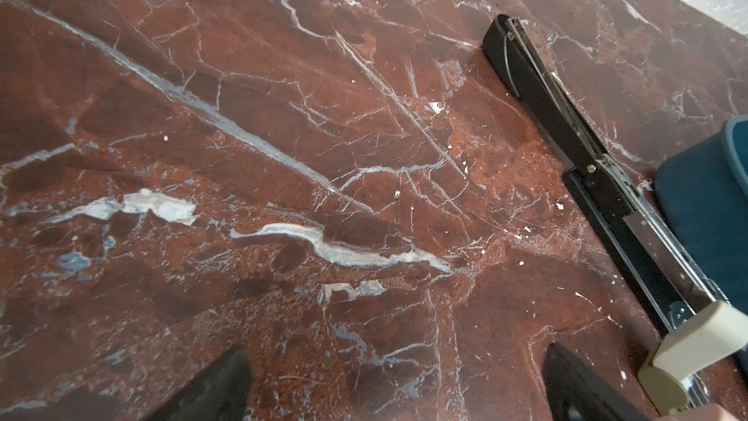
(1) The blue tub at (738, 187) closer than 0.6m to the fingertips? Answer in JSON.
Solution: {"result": true}
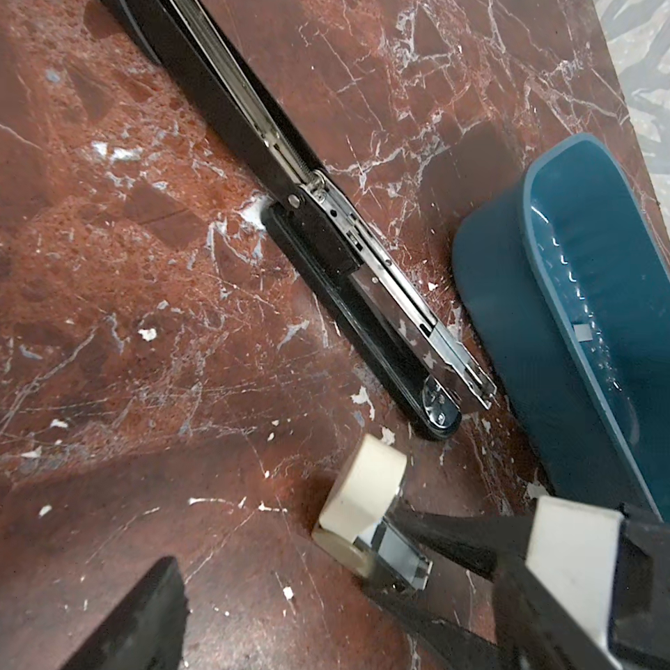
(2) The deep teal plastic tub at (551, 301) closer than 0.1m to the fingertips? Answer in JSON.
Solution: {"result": false}
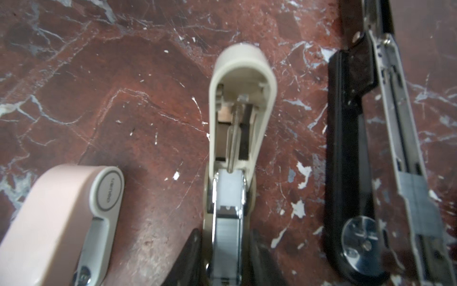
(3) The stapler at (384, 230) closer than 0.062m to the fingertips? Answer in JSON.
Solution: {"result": false}
